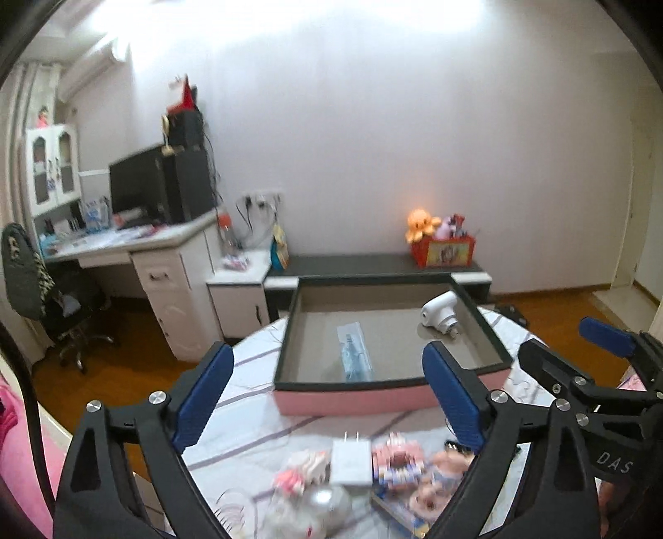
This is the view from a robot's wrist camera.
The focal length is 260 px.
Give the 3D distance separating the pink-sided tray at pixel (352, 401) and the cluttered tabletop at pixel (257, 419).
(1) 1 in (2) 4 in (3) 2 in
(2) 4 in
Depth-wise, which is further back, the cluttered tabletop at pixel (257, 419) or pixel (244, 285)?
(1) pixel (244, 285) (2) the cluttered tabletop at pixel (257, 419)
(1) pixel (244, 285)
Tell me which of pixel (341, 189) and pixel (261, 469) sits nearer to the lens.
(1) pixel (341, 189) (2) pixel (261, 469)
(2) pixel (261, 469)
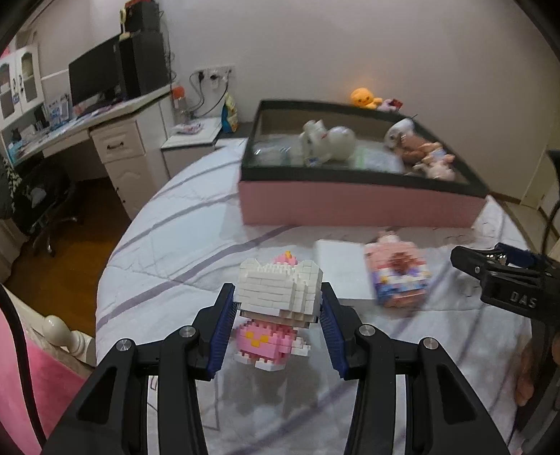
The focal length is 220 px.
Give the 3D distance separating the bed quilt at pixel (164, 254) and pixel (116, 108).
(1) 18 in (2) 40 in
(2) 40 in
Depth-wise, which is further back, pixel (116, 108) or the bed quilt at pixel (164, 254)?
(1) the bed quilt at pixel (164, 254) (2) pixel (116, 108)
(2) pixel (116, 108)
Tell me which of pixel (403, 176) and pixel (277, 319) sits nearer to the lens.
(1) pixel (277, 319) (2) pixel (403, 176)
(1) pixel (277, 319)
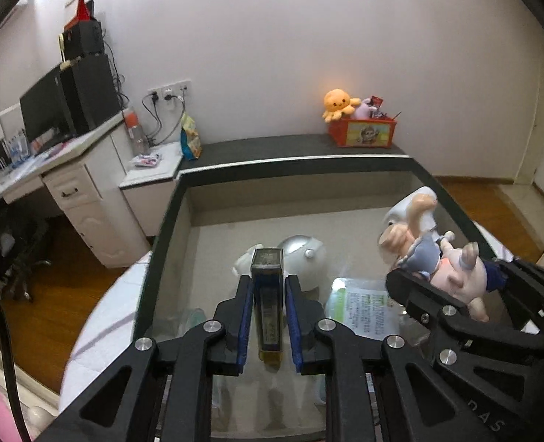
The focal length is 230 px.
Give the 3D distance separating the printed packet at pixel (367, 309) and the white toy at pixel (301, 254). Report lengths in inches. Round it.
2 in
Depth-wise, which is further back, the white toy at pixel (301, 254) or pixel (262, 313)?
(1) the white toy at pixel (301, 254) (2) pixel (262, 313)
(1) the white toy at pixel (301, 254)
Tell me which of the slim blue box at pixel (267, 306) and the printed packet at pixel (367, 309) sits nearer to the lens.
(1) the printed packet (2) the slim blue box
(2) the slim blue box
